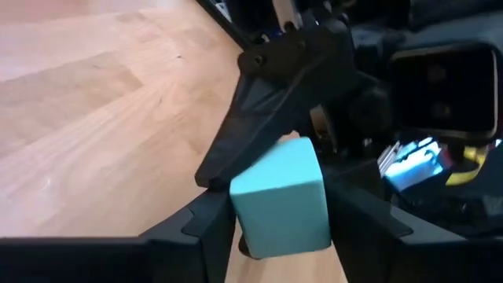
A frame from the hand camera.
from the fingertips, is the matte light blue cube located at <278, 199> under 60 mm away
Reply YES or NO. YES
